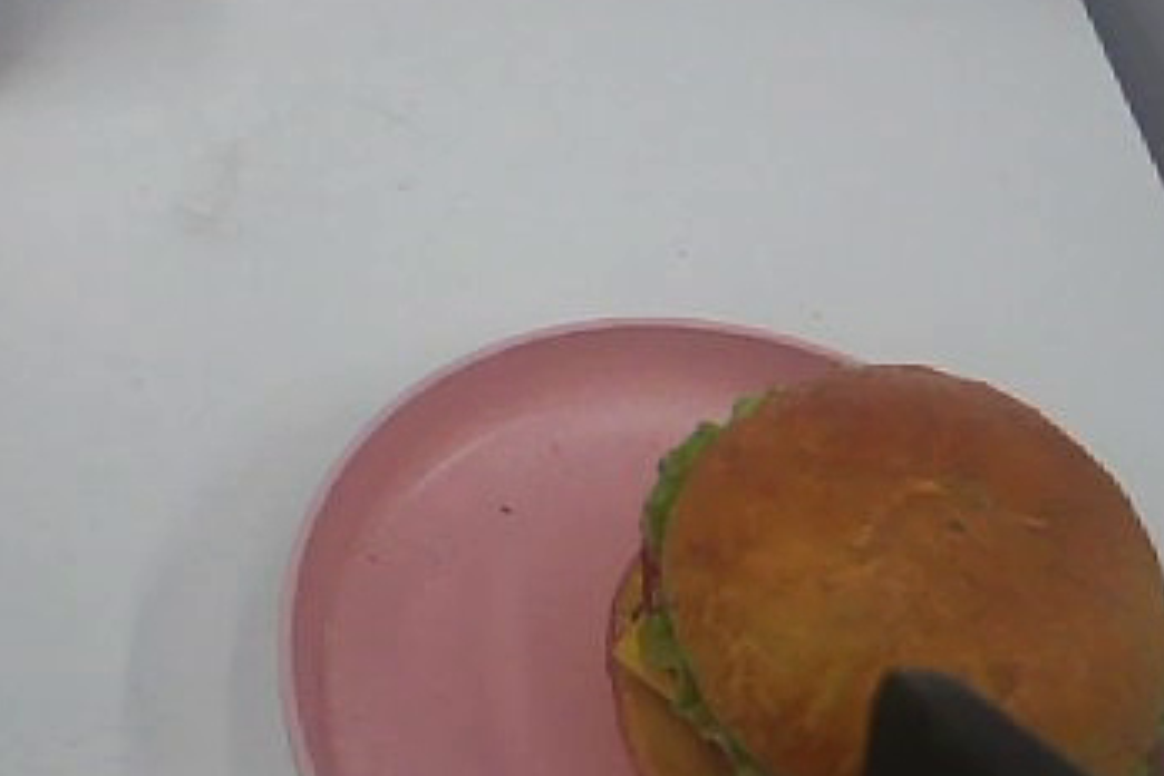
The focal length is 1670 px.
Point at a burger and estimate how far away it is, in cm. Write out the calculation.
Location: (901, 607)
Edge pixels: (620, 715), (1142, 525)
Apparent size = √((1142 - 620)² + (715 - 525)²) = 556 px
True size ≈ 11.2 cm
Depth = focal length × true size / apparent size = 1670 × 11.2 / 556 = 33.6 cm
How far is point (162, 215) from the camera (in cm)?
50.1
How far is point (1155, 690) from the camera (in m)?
0.310
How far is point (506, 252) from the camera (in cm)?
50.2
